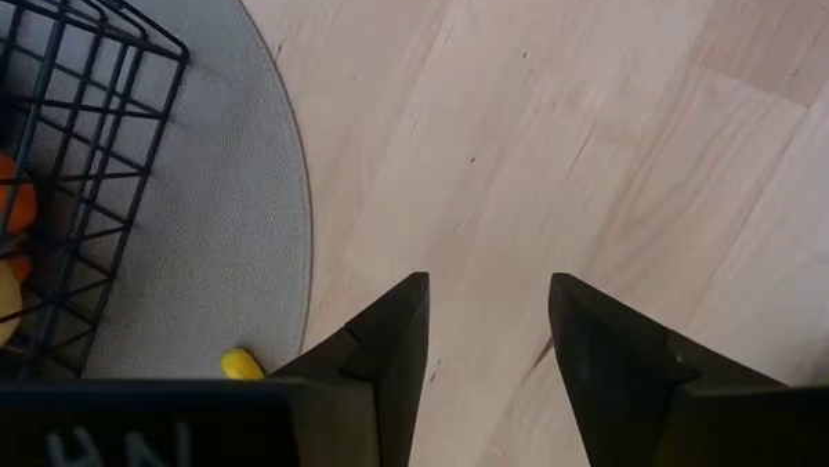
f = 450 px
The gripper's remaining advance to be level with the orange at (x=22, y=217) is 0.103 metres.
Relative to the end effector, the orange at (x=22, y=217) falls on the left.
